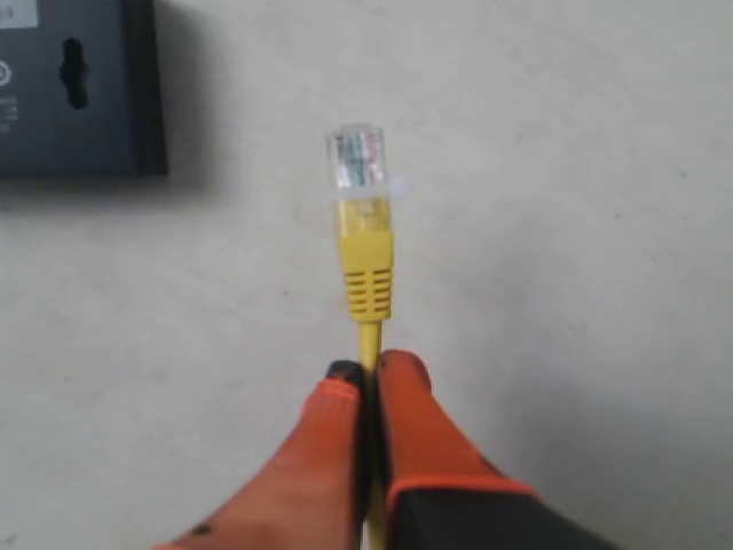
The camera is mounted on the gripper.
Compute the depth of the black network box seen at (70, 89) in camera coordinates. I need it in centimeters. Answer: About 13.8 centimeters.
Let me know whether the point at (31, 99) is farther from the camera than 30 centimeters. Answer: No.
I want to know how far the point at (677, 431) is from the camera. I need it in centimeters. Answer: About 19.2 centimeters.
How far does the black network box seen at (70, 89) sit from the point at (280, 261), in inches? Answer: About 2.7 inches.
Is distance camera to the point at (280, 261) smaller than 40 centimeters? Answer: Yes.
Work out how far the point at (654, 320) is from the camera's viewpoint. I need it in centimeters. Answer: About 18.4 centimeters.
